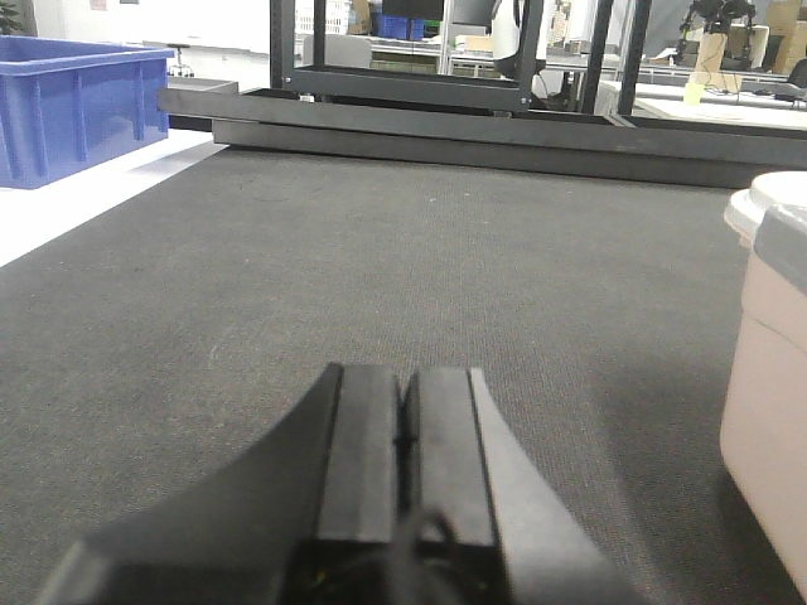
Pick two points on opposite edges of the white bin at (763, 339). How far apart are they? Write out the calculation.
Physical size: about 16.8 cm
Edges: (763, 177), (763, 528)
Size in pixels = 528 - 177 = 351 px
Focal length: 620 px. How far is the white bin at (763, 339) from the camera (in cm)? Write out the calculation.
Depth = focal length * physical size / size in pixels = 620 * 16.8 / 351 = 29.7 cm
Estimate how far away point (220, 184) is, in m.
0.805
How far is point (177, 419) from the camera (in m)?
0.341
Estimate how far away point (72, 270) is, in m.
0.526
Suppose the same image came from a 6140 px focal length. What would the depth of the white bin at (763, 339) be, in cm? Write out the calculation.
Depth = focal length * physical size / size in pixels = 6140 * 16.8 / 351 = 293.9 cm
